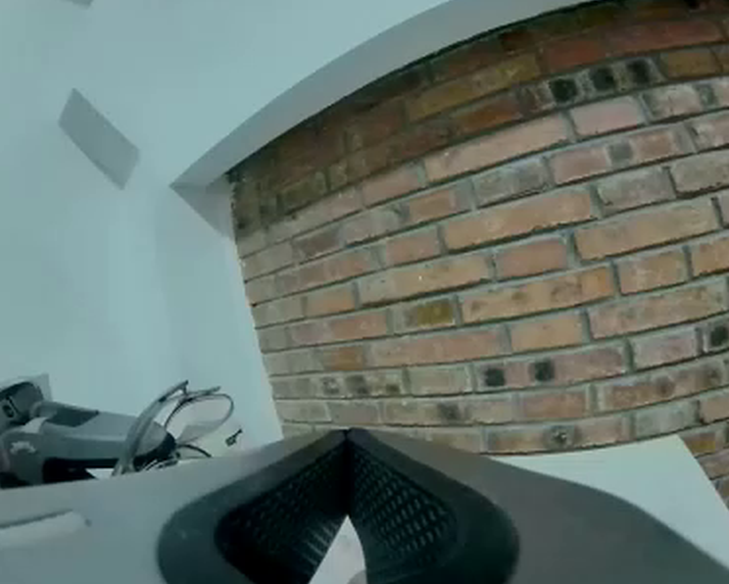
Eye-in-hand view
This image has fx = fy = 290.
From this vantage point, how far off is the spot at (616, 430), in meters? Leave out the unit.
0.365
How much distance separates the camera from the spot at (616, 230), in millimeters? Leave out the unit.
353
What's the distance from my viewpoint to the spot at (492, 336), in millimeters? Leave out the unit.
446
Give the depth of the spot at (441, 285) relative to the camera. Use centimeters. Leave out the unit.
47.6
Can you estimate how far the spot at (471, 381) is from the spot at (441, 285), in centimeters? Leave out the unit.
16.8
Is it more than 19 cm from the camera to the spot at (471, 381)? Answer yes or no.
yes
